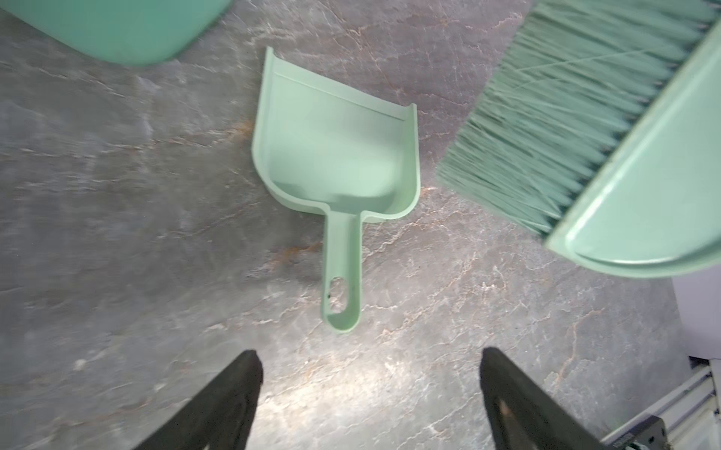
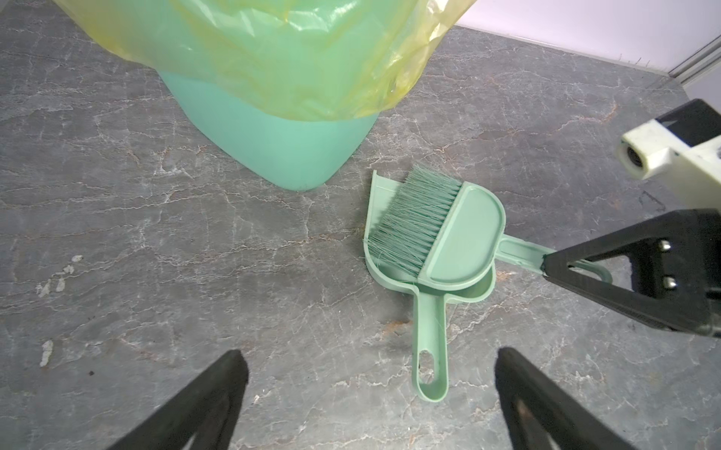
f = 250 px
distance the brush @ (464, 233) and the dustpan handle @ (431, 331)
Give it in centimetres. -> Around 9.4cm.
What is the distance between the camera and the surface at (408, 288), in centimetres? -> 24.0cm from the camera.
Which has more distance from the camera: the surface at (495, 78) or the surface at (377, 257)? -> I'd go with the surface at (495, 78).
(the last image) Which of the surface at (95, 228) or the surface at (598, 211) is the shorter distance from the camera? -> It looks like the surface at (95, 228) is nearer.
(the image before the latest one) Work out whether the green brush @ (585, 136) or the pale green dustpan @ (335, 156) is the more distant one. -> The pale green dustpan, by depth.
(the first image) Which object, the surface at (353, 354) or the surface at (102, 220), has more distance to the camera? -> The surface at (353, 354) is further.
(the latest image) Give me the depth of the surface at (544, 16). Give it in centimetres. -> 46.2cm or so.
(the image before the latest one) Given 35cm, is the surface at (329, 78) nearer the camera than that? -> yes
